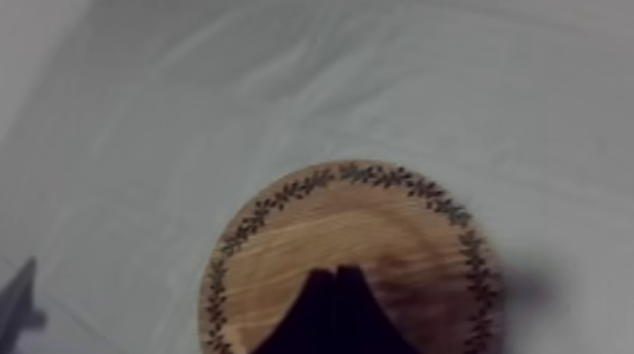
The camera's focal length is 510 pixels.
[request] From where the camera is, is the surface at (x=356, y=26) the more distant one compared to the surface at (x=226, y=320)?
[reply] Yes.
[request] The surface at (x=108, y=275) is less than 20cm from camera, true?
[reply] No.
[request] does the surface at (x=17, y=138) sit closer to the lens than the surface at (x=596, y=134) does
[reply] No.
[request] Please determine whether the surface at (x=57, y=177) is closer to the camera than the surface at (x=419, y=13).
[reply] No.
[request] From the surface at (x=356, y=26), how far is the surface at (x=108, y=275)? Tell me briefly.
[reply] About 43.6cm, straight-line.
[request] Say how far the surface at (x=596, y=134) is from the surface at (x=17, y=138). Tell me briefly.
[reply] Roughly 84.0cm in a straight line.
[request] Estimate the real-world distance between the surface at (x=419, y=13) and the surface at (x=226, y=320). Tell me briefly.
[reply] 42.0cm
